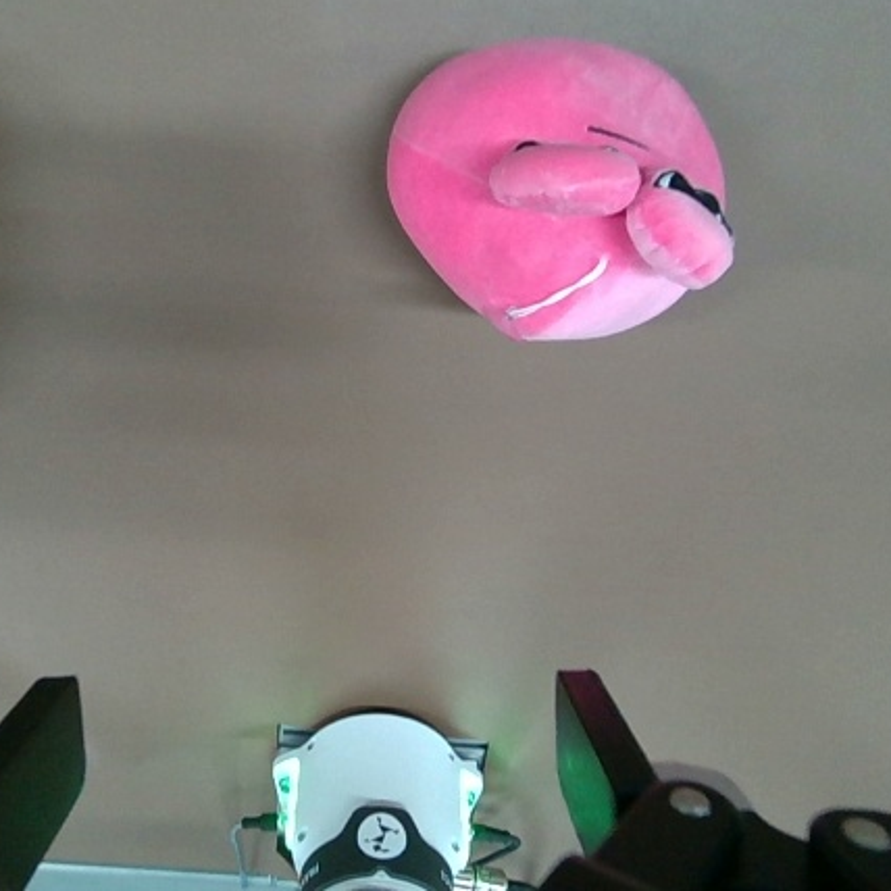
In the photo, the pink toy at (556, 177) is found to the right of the gripper.
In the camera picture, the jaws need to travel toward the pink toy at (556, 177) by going up.
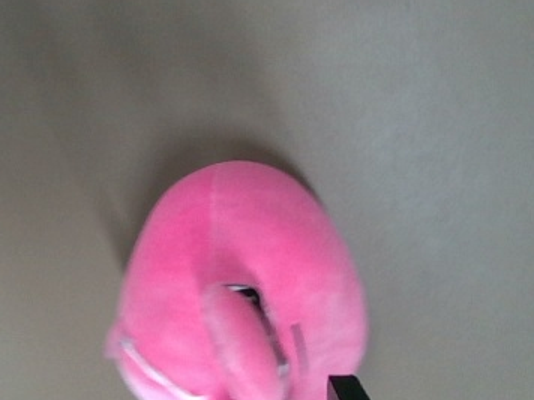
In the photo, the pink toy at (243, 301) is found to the right of the gripper.
